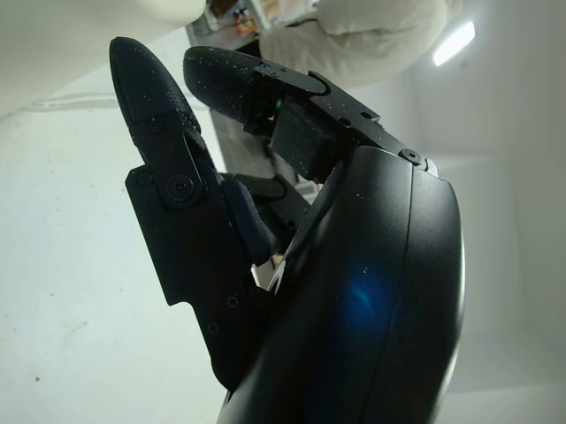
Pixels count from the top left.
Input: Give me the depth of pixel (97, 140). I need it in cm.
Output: 28.8 centimetres.
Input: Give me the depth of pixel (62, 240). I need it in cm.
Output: 23.7 centimetres.
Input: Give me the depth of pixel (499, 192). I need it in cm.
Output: 223.3 centimetres.
